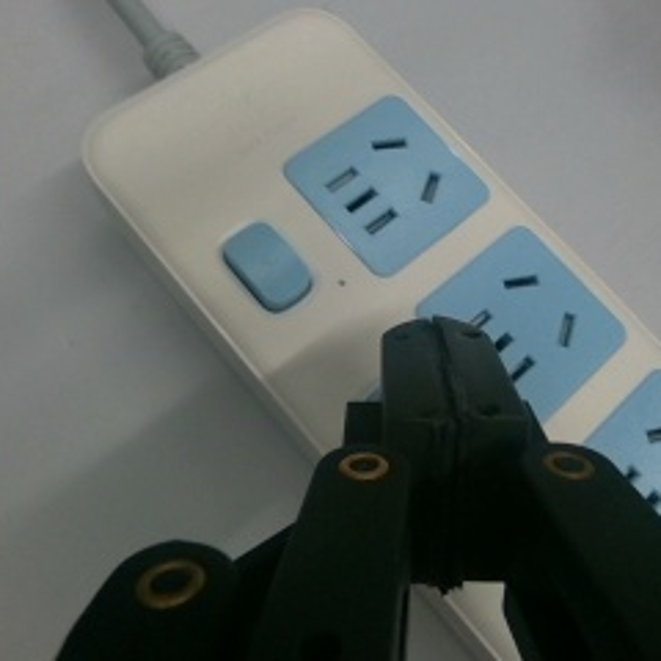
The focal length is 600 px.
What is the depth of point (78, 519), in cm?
12.8
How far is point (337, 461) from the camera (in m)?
0.072
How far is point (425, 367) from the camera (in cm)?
8.7
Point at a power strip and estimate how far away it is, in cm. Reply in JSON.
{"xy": [329, 227], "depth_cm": 12.4}
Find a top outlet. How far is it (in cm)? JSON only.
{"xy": [381, 177], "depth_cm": 12.9}
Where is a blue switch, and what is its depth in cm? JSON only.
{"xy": [263, 260], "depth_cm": 11.8}
